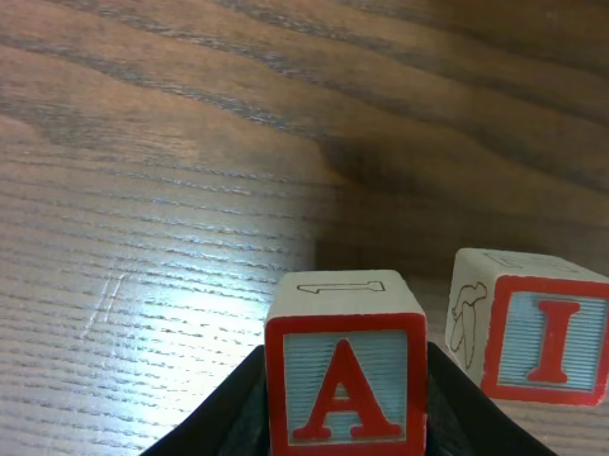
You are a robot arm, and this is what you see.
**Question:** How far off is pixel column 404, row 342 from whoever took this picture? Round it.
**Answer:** It's roughly 3 inches from the lens.

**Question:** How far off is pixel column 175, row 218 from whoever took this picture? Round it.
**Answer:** It's roughly 5 inches from the lens.

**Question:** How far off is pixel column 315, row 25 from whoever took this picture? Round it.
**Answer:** It's roughly 4 inches from the lens.

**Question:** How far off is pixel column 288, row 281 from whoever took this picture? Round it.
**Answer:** It's roughly 4 inches from the lens.

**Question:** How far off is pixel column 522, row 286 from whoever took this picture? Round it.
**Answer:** It's roughly 3 inches from the lens.

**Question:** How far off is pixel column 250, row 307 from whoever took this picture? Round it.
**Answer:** It's roughly 5 inches from the lens.

